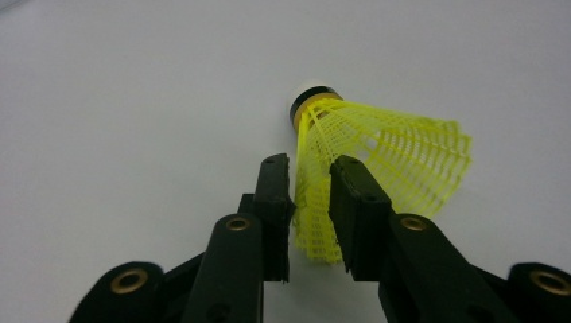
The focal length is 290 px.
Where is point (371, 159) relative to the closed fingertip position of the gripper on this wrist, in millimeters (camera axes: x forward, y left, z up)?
(7, -26, 7)

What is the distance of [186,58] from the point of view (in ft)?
0.60

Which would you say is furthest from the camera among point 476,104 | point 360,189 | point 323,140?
point 476,104

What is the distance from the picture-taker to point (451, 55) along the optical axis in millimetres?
190

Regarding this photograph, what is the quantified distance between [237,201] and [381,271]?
7.5cm

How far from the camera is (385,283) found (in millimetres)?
69

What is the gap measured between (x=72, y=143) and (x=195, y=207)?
7.6 centimetres

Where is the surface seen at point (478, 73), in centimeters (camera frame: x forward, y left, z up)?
(18.2, -12.1, 5.5)

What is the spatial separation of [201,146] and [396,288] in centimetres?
11.2

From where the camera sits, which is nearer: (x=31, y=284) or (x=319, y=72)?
(x=31, y=284)

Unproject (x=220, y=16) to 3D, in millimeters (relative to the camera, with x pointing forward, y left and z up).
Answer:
(208, 46, 103)

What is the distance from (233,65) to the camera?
0.18 m

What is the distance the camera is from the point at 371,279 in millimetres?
74

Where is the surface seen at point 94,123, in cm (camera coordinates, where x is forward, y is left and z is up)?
(15.3, 10.0, 2.0)

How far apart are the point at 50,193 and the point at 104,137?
3.4 centimetres

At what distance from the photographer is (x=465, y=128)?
157mm

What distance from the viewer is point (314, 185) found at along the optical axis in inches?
3.79

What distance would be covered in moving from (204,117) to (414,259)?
5.05 inches

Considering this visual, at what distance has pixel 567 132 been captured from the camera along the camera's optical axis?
0.16m

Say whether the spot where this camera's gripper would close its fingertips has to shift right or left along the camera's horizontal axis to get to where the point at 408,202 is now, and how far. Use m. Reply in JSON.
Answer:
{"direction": "right", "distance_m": 0.039}

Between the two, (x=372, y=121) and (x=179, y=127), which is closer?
(x=372, y=121)

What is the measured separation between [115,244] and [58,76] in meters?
0.12

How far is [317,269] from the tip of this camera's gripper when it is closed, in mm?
36

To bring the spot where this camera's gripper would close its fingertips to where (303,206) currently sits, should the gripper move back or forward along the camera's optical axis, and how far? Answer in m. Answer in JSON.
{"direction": "back", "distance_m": 0.021}

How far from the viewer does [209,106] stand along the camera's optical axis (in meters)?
0.16

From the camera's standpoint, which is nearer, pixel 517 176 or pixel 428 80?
pixel 517 176

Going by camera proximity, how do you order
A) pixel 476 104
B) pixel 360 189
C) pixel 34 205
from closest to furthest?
1. pixel 360 189
2. pixel 34 205
3. pixel 476 104
